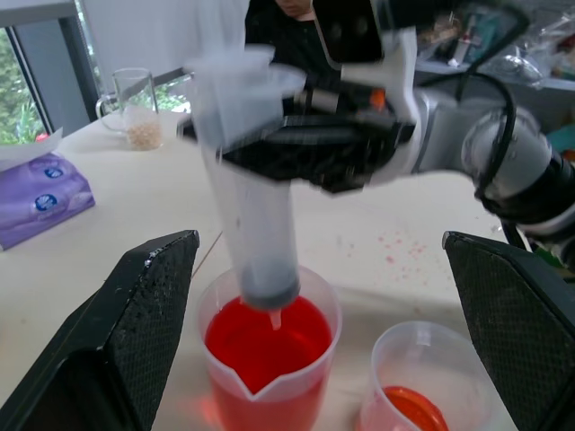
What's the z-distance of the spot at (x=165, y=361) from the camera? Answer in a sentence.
The estimated depth of the spot at (x=165, y=361) from the camera is 7.6 cm.
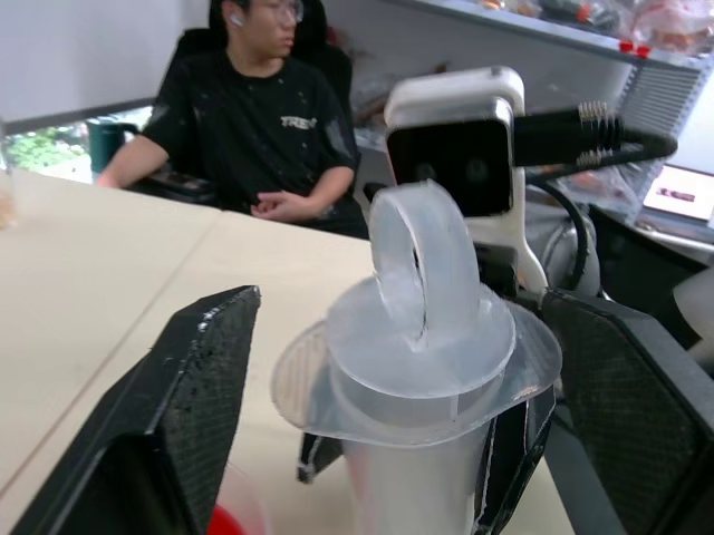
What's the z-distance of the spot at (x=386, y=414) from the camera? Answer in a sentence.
The estimated depth of the spot at (x=386, y=414) from the camera is 9.7 cm.
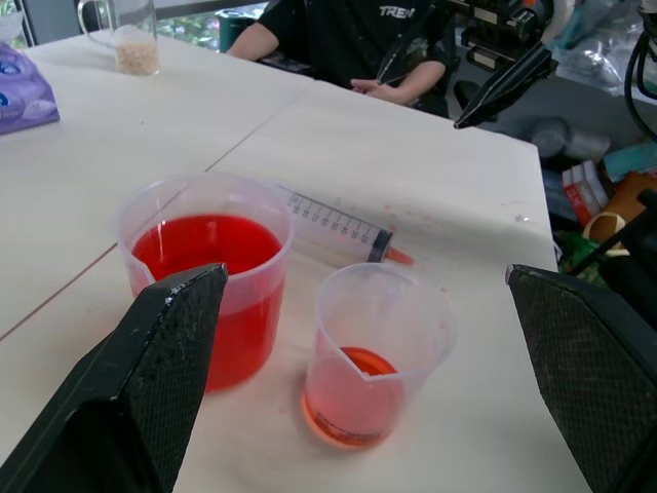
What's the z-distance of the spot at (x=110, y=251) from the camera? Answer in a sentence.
The estimated depth of the spot at (x=110, y=251) from the camera is 31.9 cm.
